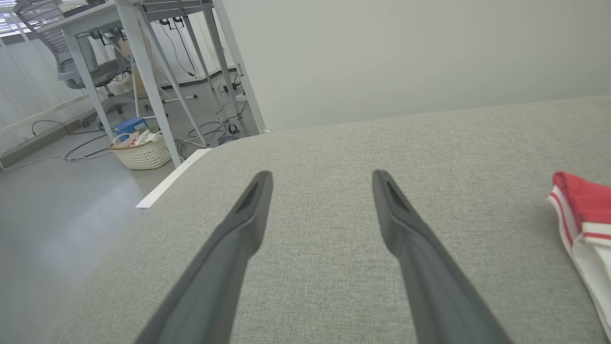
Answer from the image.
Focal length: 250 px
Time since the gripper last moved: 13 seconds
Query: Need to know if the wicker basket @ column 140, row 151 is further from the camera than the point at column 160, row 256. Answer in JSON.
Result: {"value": true}
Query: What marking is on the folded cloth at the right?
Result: Red and white stripes
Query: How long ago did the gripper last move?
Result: The gripper last moved 13 seconds ago.
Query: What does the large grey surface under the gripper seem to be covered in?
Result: Woven fabric
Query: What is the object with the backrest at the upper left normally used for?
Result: It is normally used for sitting on.
